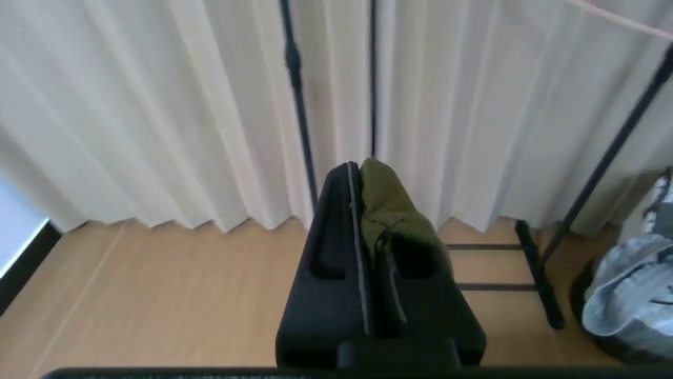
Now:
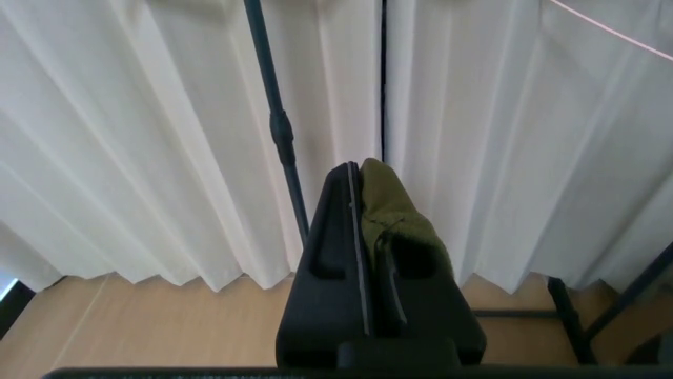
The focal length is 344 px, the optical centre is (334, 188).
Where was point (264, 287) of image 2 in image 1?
[268, 228]
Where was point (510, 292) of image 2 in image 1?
[482, 231]
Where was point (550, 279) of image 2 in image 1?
[517, 221]
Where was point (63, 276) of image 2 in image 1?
[86, 221]
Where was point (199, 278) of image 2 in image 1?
[211, 221]
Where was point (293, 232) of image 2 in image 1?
[297, 177]
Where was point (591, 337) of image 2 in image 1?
[545, 261]
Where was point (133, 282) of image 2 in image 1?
[149, 226]
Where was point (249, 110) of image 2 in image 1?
[262, 55]
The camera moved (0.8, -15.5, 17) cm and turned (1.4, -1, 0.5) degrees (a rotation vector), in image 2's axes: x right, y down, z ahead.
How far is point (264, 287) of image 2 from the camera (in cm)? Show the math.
In image 1: (268, 228)
Lens distortion: small
Without the rotation = (268, 228) rotated by (-1.4, 1, -0.5) degrees = (274, 237)
Disparity in y = 237 - 287 = -50 px
Pixels from centre = 237 - 188 = 49 px
Depth = (focal length × move down - pixels from centre × move ahead) / disparity = (344 × (-15.5) - 49 × 17) / (-50) = (-5332 - 833) / (-50) = -6165 / (-50) = 123.3 cm
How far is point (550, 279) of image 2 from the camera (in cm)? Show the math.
In image 1: (517, 221)
Lens distortion: small
Without the rotation = (517, 221) rotated by (-1.4, 1, -0.5) degrees = (526, 228)
Disparity in y = 228 - 279 = -51 px
Pixels from centre = 228 - 188 = 40 px
Depth = (focal length × move down - pixels from centre × move ahead) / disparity = (344 × (-15.5) - 40 × 17) / (-51) = (-5332 - 680) / (-51) = -6012 / (-51) = 117.9 cm
